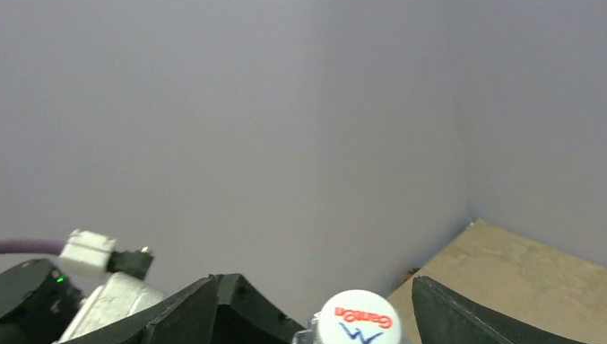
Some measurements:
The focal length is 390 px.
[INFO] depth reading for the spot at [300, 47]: 605 millimeters.
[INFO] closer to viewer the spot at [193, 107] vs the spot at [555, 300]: The spot at [193, 107].
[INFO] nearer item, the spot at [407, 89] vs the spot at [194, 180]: The spot at [194, 180].
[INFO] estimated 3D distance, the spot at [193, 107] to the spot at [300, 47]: 188 millimeters.
